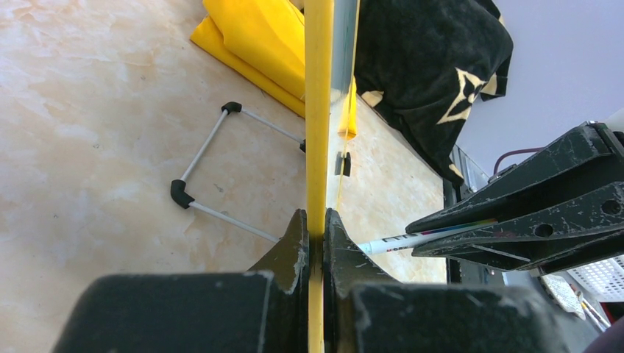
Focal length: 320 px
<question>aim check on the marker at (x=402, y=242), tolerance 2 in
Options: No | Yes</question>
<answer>No</answer>
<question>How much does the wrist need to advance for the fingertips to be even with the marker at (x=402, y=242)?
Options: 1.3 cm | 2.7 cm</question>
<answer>2.7 cm</answer>
